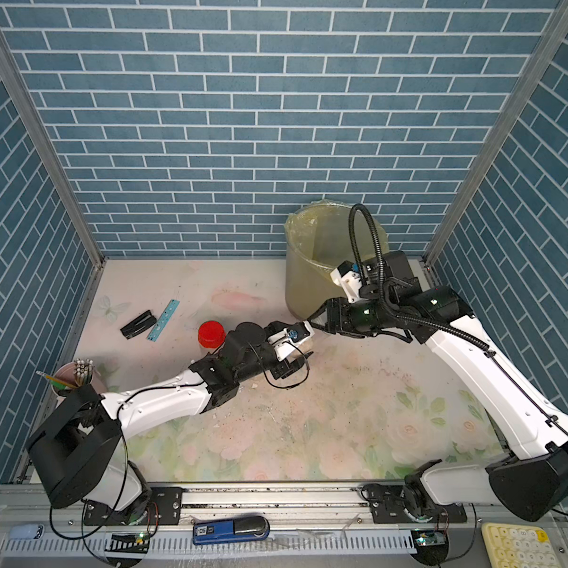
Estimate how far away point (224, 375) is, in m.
0.653
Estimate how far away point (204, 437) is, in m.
0.851
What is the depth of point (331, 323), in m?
0.653
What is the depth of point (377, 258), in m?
0.558
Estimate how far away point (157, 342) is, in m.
1.027
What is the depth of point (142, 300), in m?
1.118
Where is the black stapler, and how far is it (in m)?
(144, 321), 1.034 m
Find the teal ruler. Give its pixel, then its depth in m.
(165, 317), 1.074 m
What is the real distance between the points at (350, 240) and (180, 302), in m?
0.627
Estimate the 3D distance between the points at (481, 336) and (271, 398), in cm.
55.1
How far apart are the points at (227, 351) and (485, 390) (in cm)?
38.7
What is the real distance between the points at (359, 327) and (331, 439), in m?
0.366
